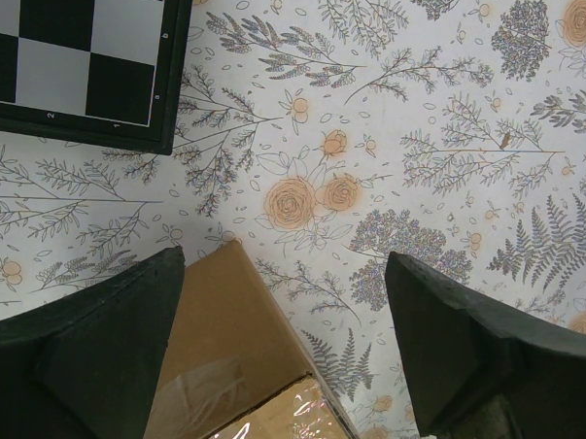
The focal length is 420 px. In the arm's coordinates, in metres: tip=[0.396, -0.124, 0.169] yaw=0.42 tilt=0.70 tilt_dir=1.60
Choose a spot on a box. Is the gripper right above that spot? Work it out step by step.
Box: at (238, 370)
Going straight down, the gripper lands at: (216, 187)
Gap right in the image ≈ -0.013 m, after correcting for the viewing angle (in raw pixels, the point is right of the landing spot)
Gap up in the image ≈ -0.054 m
Image right, in the arm's axes = (cos(yaw), sin(yaw)) = (cos(0.42), sin(0.42)) = (0.913, 0.408)
Image up, in the arm's axes = (-sin(yaw), cos(yaw)) = (-0.408, 0.913)
Move = gap right · image right + gap up · image up = -0.013 · (0.913, 0.408) + (-0.054) · (-0.408, 0.913) = (0.010, -0.055) m
New position = tip + move = (0.396, -0.124) + (0.010, -0.055) = (0.406, -0.179) m
Length of the move = √(0.010² + (-0.055)²) = 0.056 m
Lined up (within 0.02 m)? 0.056 ≥ 0.02, so no
